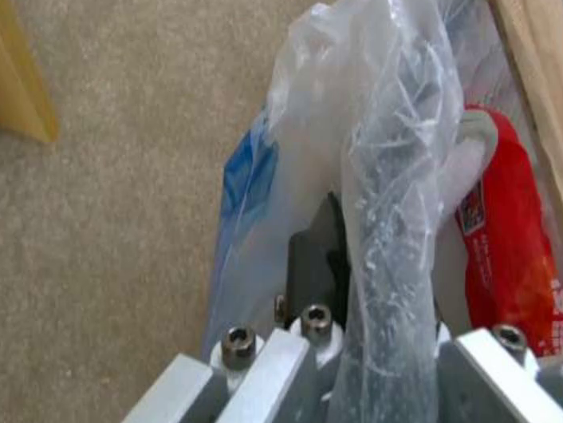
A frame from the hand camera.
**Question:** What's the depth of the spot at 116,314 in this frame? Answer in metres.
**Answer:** ~0.430 metres

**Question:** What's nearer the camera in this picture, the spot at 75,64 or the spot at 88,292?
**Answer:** the spot at 88,292

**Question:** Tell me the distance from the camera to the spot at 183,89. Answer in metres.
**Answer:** ~0.552 metres

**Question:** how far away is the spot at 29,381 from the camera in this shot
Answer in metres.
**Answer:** ~0.394 metres

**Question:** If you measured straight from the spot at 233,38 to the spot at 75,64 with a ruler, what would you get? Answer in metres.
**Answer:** ~0.215 metres

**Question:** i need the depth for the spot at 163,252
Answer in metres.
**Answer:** ~0.463 metres

